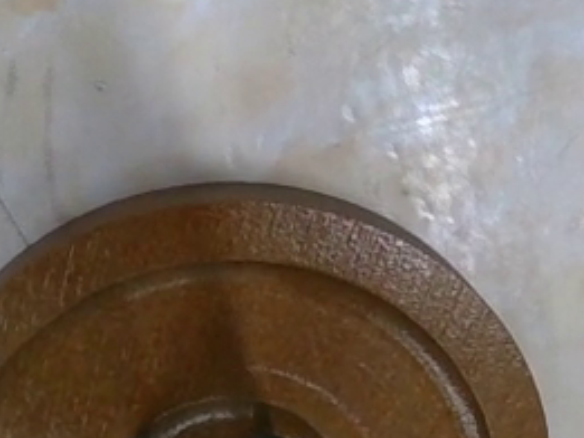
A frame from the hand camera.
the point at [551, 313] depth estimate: 152 millimeters.
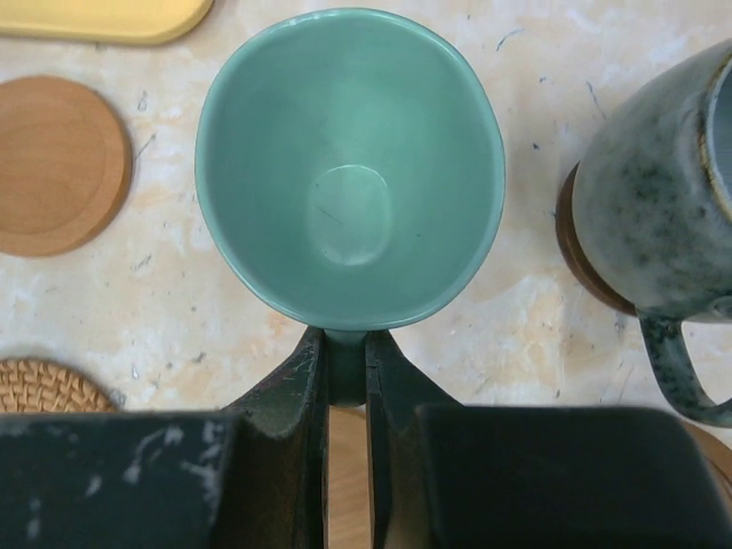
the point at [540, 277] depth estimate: 210 millimeters.
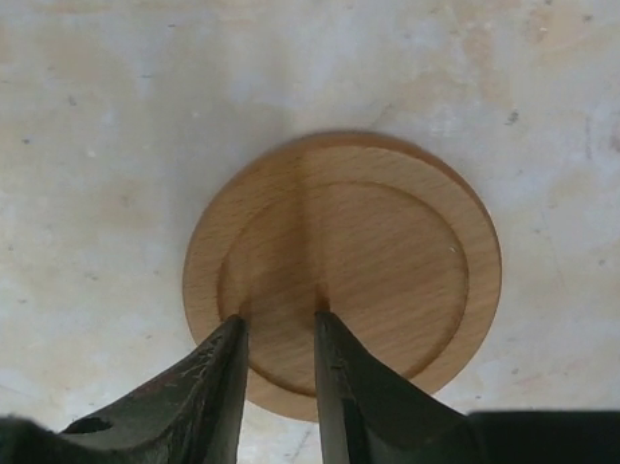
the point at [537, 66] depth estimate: 133 millimeters.
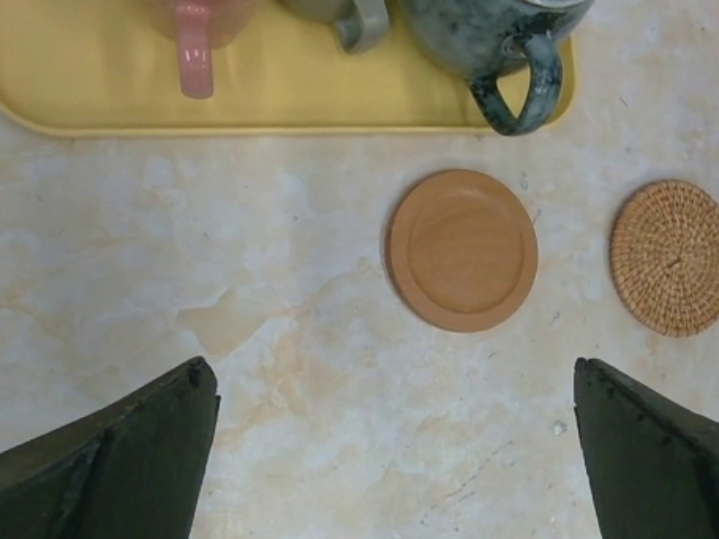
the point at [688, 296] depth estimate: 378 millimeters.
